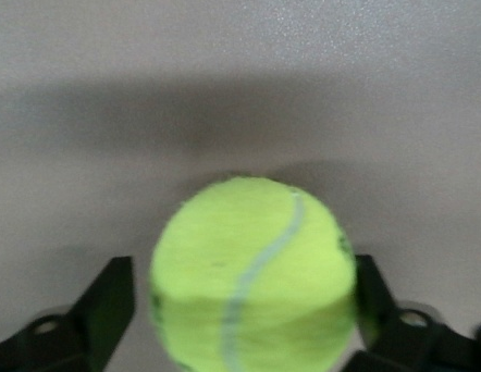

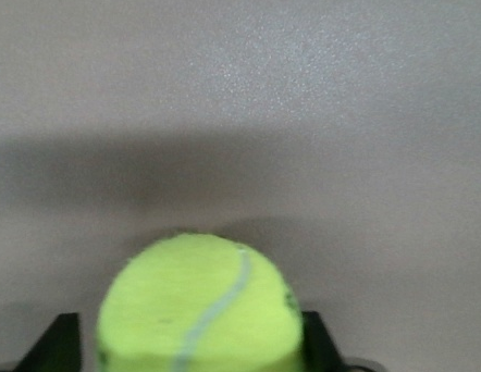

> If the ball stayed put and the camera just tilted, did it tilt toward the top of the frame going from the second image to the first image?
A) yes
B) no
B
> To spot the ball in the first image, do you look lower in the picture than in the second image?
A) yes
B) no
B
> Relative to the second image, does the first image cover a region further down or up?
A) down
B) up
A
